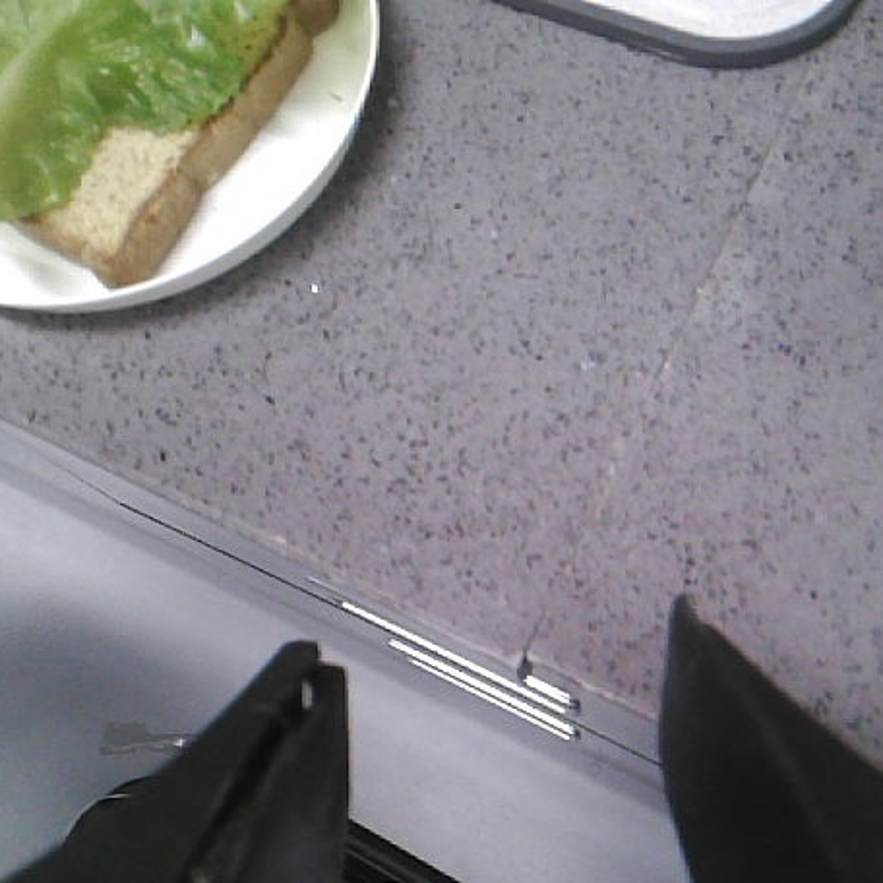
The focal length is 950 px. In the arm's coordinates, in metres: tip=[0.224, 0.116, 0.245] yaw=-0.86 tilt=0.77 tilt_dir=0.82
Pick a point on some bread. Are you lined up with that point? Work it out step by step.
Bread: at (134, 202)
Going straight down, the gripper lands at: (601, 839)
Error right in the image ~ -0.119 m
Error up in the image ~ 0.164 m
Image right, in the arm's axes = (cos(yaw), sin(yaw)) = (cos(-0.86), sin(-0.86)) = (0.652, -0.758)
Image up, in the arm's axes = (-sin(yaw), cos(yaw)) = (0.758, 0.652)
Move = error right * image right + error up * image up = -0.119 * (0.652, -0.758) + 0.164 * (0.758, 0.652) = (0.047, 0.197) m
Goal = tip + move = (0.224, 0.116) + (0.047, 0.197) = (0.271, 0.313) m
Length of the move = sqrt(0.047**2 + 0.197**2) = 0.203 m
Lined up (within 0.02 m)? 0.203 >= 0.02, so no
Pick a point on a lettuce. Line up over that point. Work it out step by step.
Lettuce: at (49, 72)
Going straight down, the gripper lands at: (601, 839)
Error right in the image ~ -0.141 m
Error up in the image ~ 0.199 m
Image right, in the arm's axes = (cos(yaw), sin(yaw)) = (cos(-0.86), sin(-0.86)) = (0.652, -0.758)
Image up, in the arm's axes = (-sin(yaw), cos(yaw)) = (0.758, 0.652)
Move = error right * image right + error up * image up = -0.141 * (0.652, -0.758) + 0.199 * (0.758, 0.652) = (0.059, 0.237) m
Goal = tip + move = (0.224, 0.116) + (0.059, 0.237) = (0.283, 0.353) m
Length of the move = sqrt(0.059**2 + 0.237**2) = 0.244 m
Lined up to begin with (within 0.02 m)? 0.244 >= 0.02, so no
